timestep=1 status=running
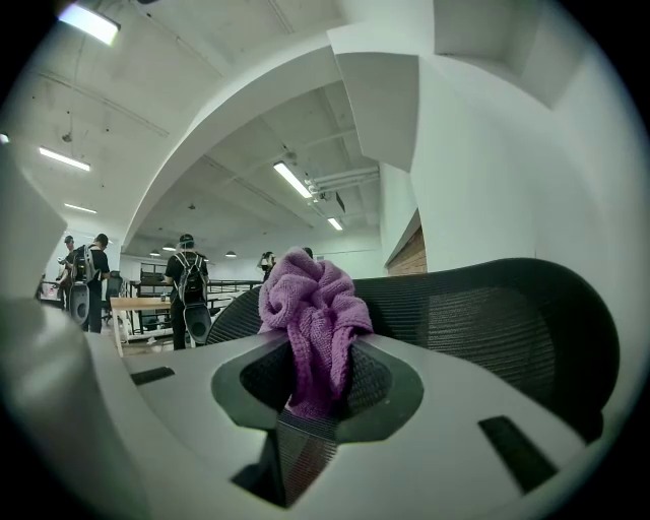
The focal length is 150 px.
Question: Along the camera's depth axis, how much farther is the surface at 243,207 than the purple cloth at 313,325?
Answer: 405 cm

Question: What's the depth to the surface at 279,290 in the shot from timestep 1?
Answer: 10 cm

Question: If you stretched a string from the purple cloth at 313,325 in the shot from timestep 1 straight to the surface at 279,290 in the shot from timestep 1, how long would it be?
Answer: 3 cm

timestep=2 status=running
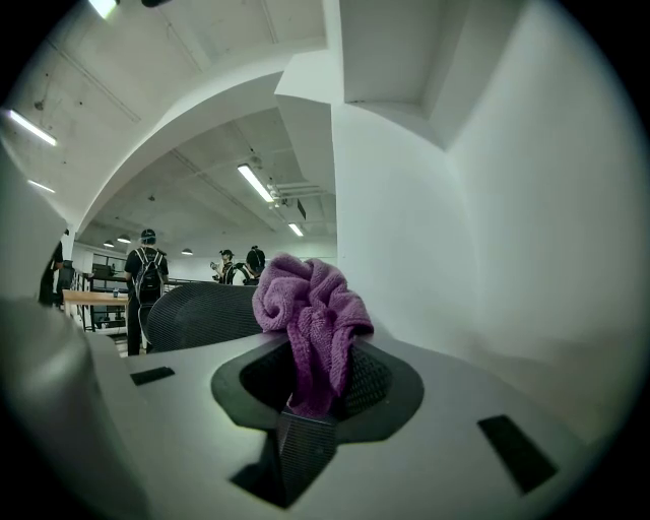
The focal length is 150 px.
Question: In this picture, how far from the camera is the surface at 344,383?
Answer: 8 cm

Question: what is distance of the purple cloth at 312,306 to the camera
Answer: 10 cm

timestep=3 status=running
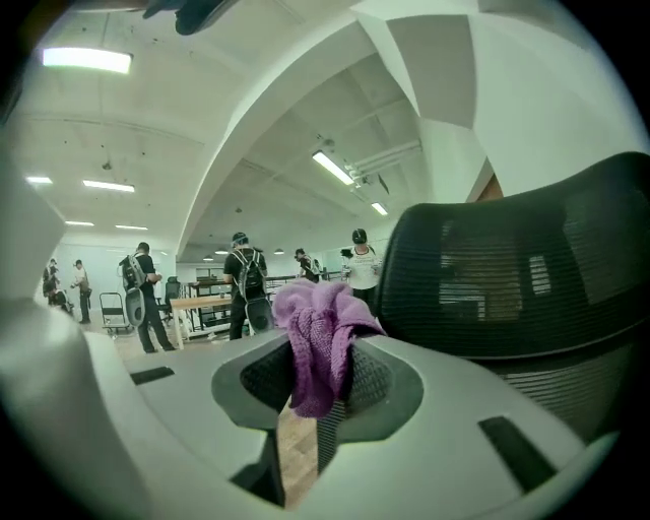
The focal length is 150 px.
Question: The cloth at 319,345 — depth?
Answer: 9 cm

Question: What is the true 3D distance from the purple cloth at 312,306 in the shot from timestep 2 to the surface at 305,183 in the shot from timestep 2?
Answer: 293 cm

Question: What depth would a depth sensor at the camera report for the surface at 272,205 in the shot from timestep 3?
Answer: 447 cm

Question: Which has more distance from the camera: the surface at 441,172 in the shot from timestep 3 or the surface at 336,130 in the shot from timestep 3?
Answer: the surface at 336,130 in the shot from timestep 3

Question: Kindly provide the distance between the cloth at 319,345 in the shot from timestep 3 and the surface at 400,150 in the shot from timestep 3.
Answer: 295 cm

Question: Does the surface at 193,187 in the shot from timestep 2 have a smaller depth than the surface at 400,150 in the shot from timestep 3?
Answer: nope

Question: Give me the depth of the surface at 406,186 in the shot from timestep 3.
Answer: 369 cm

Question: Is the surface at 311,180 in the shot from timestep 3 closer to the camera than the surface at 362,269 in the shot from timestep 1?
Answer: yep

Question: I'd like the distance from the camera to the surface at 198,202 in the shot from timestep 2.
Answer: 351 cm

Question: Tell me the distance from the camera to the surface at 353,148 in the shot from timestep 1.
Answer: 222 cm

